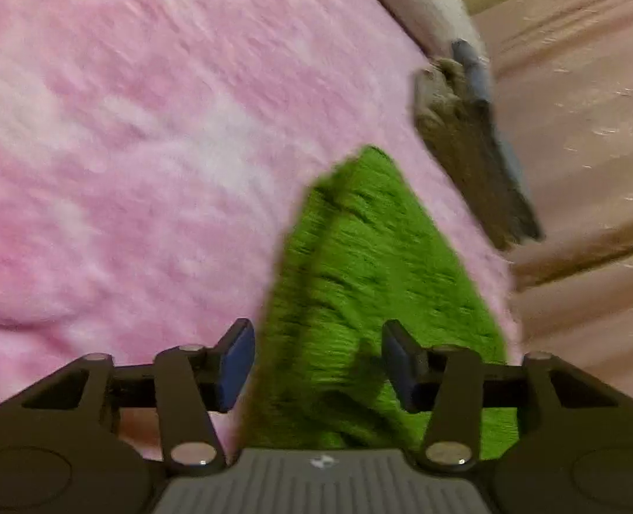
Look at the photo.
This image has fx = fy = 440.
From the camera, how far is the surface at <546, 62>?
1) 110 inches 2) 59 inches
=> 2) 59 inches
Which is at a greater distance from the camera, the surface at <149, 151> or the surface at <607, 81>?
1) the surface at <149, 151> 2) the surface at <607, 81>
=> 2) the surface at <607, 81>
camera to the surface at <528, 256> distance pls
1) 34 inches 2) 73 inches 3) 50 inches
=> 3) 50 inches
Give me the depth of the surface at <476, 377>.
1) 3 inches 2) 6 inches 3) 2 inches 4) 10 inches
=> 1) 3 inches
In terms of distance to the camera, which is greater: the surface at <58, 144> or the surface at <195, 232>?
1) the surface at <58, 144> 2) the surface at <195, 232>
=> 2) the surface at <195, 232>
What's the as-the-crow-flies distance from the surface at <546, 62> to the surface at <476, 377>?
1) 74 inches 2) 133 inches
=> 1) 74 inches
